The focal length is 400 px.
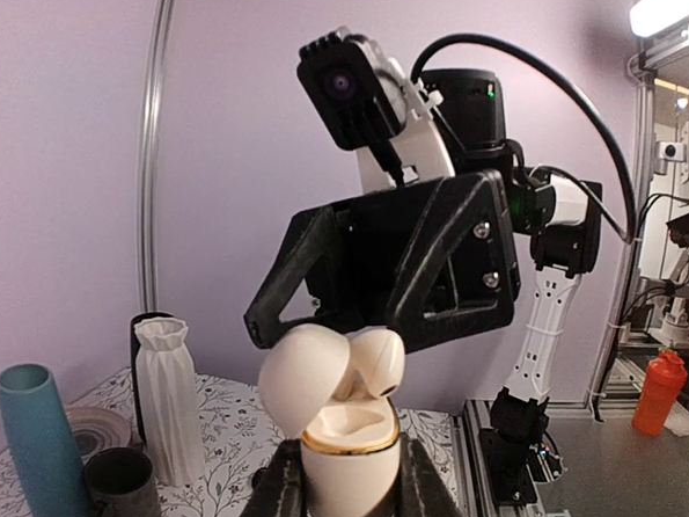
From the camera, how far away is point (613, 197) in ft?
2.124

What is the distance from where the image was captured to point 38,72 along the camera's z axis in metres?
0.457

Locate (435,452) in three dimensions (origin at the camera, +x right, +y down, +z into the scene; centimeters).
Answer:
(15.4, 32.9, 60.3)

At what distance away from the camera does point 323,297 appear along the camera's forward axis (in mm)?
194

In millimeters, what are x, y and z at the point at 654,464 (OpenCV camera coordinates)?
(568, 379, 500)

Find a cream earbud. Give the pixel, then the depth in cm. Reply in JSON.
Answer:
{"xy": [390, 359], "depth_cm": 8.3}

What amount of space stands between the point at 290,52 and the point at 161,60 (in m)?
0.309

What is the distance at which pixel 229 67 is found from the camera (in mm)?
734

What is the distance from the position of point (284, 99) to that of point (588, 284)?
2.332ft

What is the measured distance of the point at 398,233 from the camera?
182 millimetres

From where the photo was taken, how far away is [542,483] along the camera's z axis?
504mm

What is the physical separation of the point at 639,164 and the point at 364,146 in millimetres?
732

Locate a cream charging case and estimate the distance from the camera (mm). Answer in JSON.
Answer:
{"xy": [351, 472], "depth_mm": 70}

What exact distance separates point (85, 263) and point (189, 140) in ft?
1.100

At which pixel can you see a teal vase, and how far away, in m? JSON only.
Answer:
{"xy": [35, 449], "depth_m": 0.301}

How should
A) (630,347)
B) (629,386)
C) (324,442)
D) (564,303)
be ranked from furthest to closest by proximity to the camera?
(630,347)
(629,386)
(564,303)
(324,442)

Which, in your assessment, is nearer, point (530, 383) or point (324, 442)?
point (324, 442)

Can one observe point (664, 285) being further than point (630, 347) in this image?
No

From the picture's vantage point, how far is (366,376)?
0.262 feet

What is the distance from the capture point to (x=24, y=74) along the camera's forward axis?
1.409 ft
